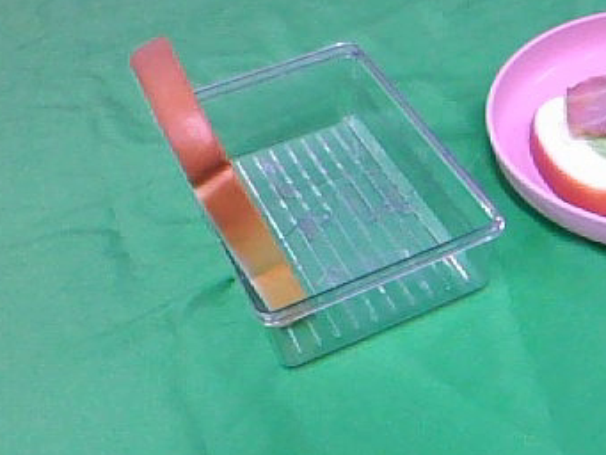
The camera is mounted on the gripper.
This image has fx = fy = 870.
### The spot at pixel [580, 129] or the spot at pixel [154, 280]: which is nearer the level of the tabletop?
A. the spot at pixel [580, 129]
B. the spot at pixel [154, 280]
B

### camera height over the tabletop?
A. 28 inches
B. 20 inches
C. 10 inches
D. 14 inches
D

